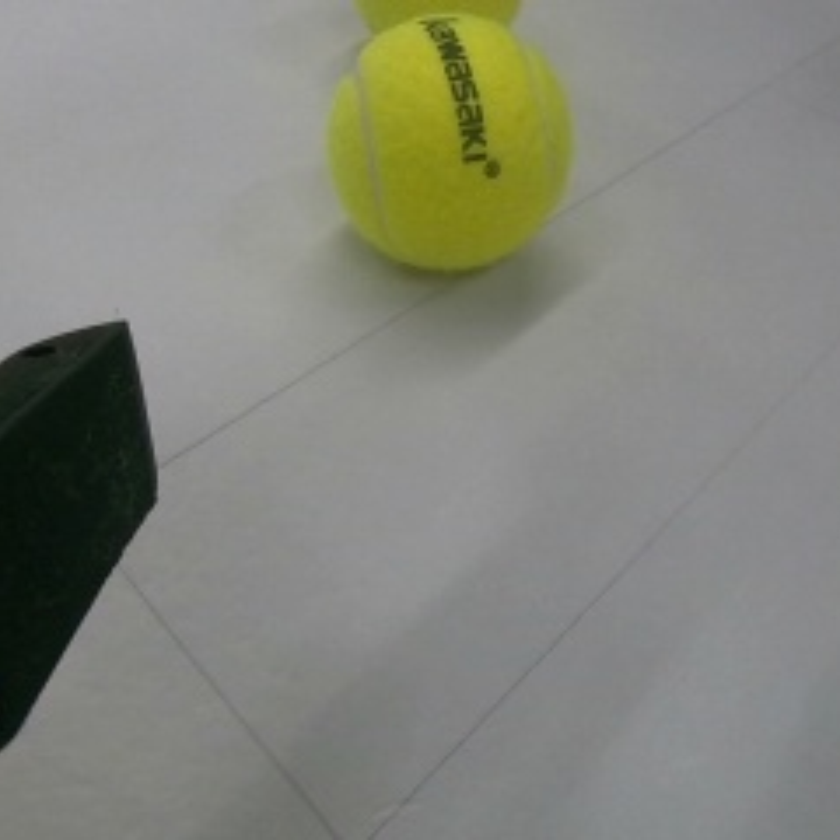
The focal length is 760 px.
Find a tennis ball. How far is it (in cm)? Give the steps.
Pixel: (449, 124)
Edges: (330, 143), (568, 143)
Size in pixels = 568 - 330 = 238 px
Real size ≈ 6.1 cm
Distance from the camera = focal length * real size / size in pixels = 760 * 6.1 / 238 = 19.5 cm
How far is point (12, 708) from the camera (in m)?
0.068
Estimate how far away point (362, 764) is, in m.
0.139
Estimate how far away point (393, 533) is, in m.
0.169
